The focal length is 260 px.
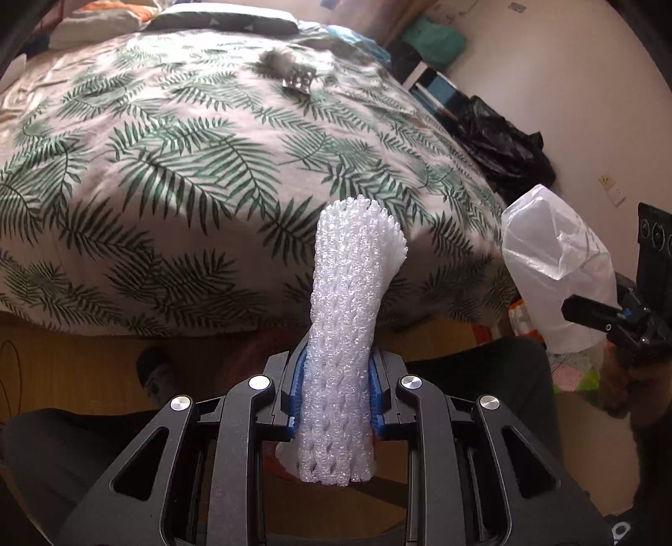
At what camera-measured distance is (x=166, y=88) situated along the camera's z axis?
0.832 ft

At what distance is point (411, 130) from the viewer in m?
0.50

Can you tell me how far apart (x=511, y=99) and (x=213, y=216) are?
6.017 feet

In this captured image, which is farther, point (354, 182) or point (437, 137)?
point (437, 137)

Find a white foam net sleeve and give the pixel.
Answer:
[353, 294]

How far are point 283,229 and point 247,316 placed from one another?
157 mm

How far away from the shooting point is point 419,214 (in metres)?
0.32

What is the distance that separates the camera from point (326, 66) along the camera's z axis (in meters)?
0.55

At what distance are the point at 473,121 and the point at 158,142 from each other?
165.8cm

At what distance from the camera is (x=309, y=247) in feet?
0.83

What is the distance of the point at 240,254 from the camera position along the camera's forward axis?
0.23 meters

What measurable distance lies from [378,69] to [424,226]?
84.3 cm

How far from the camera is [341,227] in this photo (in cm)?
12.1

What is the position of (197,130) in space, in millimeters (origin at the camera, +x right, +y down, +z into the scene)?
(-154, -163, 231)

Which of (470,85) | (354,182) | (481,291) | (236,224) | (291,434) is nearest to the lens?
(291,434)

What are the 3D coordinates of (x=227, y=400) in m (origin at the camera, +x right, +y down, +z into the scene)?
(-0.033, 0.039, 0.069)

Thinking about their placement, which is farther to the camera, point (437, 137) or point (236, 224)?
point (437, 137)

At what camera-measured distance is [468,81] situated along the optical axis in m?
1.33
